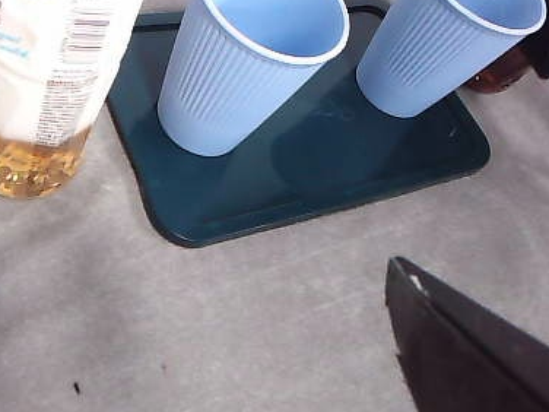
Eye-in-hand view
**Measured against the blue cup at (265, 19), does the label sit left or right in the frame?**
Left

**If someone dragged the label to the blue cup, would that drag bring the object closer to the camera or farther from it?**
Farther

